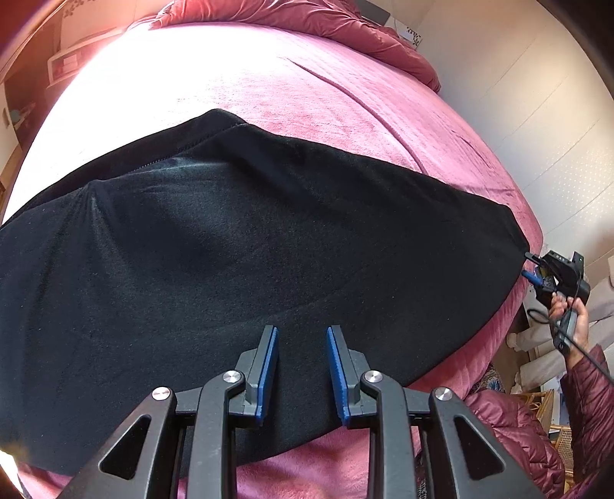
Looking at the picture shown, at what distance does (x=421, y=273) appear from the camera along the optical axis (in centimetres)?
18.2

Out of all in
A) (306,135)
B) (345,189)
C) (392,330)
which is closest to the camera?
(392,330)

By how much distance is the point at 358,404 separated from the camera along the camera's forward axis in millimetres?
69

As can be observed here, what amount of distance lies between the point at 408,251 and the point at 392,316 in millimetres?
63

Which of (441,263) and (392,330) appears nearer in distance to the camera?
(392,330)

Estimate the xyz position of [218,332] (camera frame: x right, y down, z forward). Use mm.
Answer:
(-46, 36, 123)

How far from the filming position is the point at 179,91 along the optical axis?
0.211 m

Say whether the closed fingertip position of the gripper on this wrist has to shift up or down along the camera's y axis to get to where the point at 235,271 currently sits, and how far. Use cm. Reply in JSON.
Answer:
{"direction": "up", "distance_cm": 3.3}

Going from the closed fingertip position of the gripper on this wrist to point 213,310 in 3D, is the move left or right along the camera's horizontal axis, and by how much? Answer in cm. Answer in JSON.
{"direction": "left", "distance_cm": 5.0}

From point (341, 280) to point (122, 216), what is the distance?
159 millimetres

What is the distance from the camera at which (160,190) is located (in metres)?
0.138

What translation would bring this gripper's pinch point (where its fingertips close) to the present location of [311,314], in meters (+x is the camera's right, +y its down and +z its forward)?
(0.007, -0.006, 0.012)

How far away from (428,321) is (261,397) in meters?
0.146

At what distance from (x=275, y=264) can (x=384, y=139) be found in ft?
0.882

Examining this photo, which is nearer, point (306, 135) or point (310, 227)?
point (310, 227)

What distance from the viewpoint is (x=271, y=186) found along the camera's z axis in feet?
0.549

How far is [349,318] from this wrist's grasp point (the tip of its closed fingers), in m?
0.036

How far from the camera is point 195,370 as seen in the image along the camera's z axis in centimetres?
10.9

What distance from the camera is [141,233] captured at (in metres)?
0.125

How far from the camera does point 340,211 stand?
180 millimetres

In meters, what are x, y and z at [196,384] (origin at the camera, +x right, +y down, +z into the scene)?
(-0.056, 0.063, 0.106)

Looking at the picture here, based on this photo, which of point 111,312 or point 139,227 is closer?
point 111,312

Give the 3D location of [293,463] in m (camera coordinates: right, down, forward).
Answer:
(-0.005, 0.125, 0.112)

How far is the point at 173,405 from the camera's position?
2.42 inches

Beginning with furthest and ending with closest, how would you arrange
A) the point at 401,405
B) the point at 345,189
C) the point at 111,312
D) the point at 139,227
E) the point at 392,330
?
the point at 345,189 > the point at 392,330 > the point at 139,227 > the point at 111,312 > the point at 401,405

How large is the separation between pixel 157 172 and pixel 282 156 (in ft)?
0.326

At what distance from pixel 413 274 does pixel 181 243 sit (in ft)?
0.571
